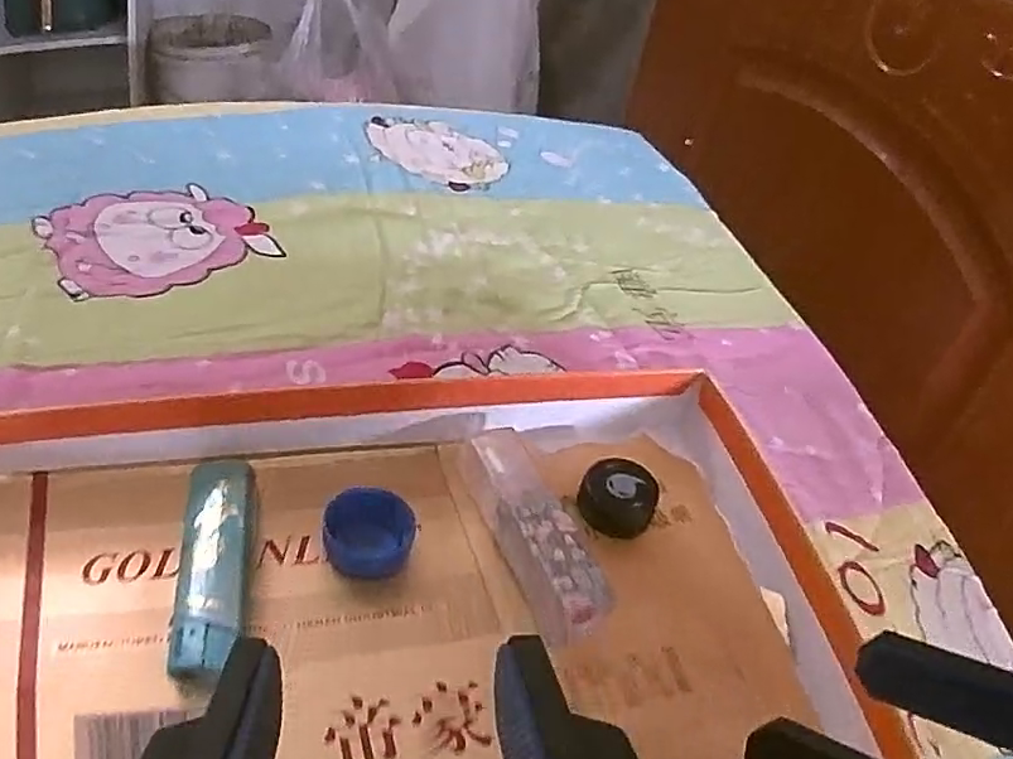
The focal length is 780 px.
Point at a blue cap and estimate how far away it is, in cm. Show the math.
Position in the image: (370, 525)
Opposite edges: (322, 527), (414, 539)
Size in pixels = sqrt((414 - 322)^2 + (539 - 527)^2) = 93 px
Physical size ≈ 3.1 cm
Depth = focal length * physical size / size in pixels = 780 * 3.1 / 93 = 26.0 cm
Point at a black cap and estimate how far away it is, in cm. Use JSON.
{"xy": [622, 496], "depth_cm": 27.1}
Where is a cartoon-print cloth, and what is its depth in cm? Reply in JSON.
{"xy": [165, 251], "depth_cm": 36.6}
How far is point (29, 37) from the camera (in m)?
1.29
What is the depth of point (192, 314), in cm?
33.6
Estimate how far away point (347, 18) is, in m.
1.08
